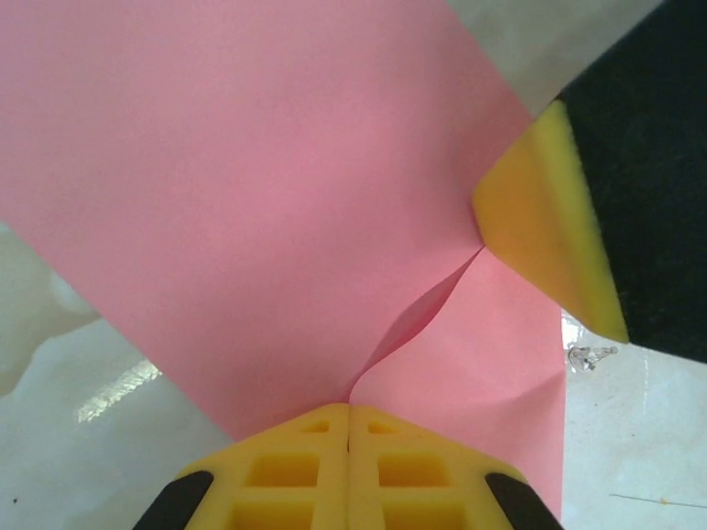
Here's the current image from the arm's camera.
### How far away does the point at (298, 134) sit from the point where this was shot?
Approximately 9 cm.

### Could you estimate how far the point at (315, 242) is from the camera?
Roughly 9 cm from the viewpoint.

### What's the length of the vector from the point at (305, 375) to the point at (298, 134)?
Looks like 5 cm.

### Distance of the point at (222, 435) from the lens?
Close to 9 cm.

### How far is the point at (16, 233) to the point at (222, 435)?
Approximately 6 cm.

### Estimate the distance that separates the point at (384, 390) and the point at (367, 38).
I get 8 cm.

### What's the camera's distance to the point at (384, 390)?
It's about 9 cm away.

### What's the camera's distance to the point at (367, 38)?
That's 9 cm.

